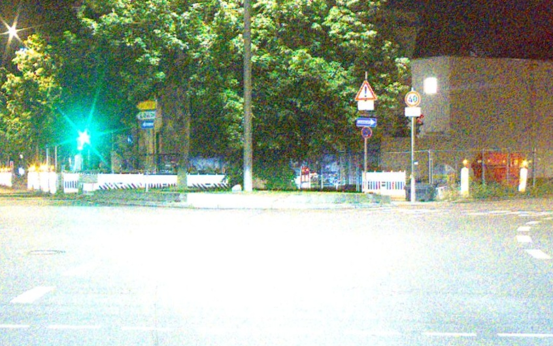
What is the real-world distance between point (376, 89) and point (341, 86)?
298cm

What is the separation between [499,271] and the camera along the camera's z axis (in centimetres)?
1501

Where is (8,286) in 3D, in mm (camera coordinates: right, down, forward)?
(-3345, 1356, 12984)

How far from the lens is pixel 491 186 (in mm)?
47339

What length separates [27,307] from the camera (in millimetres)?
11138

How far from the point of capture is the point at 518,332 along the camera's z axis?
997 cm

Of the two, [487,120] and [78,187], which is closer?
[78,187]

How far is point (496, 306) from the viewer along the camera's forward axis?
38.2ft

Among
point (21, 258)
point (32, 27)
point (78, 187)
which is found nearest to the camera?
point (21, 258)

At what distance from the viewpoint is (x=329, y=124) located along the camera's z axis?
43569 mm

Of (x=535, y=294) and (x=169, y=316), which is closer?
(x=169, y=316)

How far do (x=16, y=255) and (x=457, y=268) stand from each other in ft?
23.3

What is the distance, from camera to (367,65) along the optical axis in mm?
44769

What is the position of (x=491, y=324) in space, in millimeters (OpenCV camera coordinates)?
(2085, 1400, 10564)

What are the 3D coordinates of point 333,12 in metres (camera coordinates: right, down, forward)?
(2.32, -6.27, 43.81)

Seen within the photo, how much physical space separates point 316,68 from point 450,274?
28968 mm

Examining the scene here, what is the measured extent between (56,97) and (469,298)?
51.7m

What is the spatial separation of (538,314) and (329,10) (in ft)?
129

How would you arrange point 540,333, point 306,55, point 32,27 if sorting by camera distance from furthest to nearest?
1. point 32,27
2. point 306,55
3. point 540,333

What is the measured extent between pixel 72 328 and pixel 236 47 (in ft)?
95.3

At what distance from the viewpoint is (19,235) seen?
22.1 meters

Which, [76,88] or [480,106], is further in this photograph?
[480,106]

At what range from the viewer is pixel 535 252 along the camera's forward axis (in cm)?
1774
